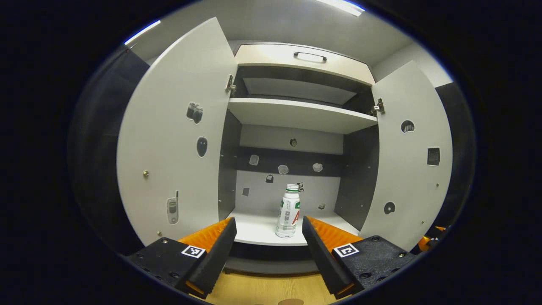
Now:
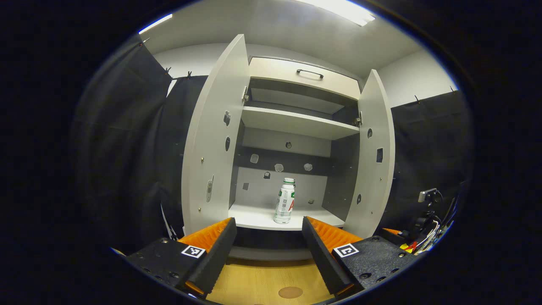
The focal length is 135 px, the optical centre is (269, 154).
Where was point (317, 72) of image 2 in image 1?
[319, 54]
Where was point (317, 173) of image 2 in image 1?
[328, 174]
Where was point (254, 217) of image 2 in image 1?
[254, 229]
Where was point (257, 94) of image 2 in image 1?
[251, 85]
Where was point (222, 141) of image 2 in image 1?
[190, 143]
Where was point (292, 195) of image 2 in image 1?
[296, 205]
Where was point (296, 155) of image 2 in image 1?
[302, 154]
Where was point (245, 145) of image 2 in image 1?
[243, 145]
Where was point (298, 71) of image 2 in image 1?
[295, 54]
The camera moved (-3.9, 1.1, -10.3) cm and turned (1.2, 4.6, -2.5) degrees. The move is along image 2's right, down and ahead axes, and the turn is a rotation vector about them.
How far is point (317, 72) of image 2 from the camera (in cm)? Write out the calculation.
Same point in image 1: (319, 54)
Lens distortion: too large to triangulate
Depth by eye ≈ 44.8 cm
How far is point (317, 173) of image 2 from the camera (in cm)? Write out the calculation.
Same point in image 1: (328, 174)
Lens distortion: small
Without the rotation = (328, 174) rotated by (-1.2, -4.6, 2.5) degrees = (315, 178)
Disparity in y = 178 − 173 = 5 px, too small to triangulate
Depth by eye ≈ 69.8 cm
